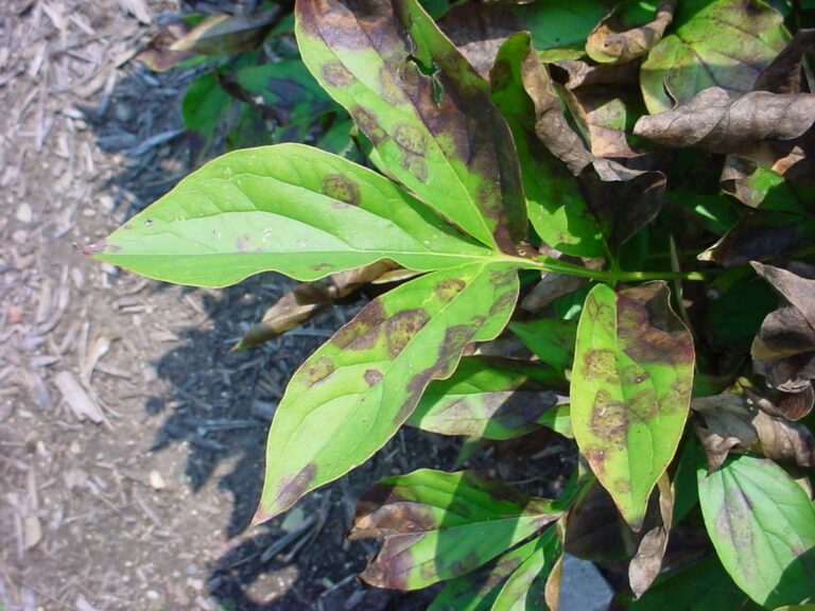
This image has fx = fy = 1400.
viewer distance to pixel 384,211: 369 millimetres.
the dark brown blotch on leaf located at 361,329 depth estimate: 356 millimetres.
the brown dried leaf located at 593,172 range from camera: 373 millimetres.
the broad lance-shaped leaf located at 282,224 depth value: 363 millimetres.
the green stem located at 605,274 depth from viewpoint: 385 millimetres.
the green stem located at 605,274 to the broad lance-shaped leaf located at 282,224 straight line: 90 millimetres.
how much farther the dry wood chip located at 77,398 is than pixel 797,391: 267 millimetres.
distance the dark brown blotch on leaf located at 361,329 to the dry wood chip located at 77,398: 305 millimetres.
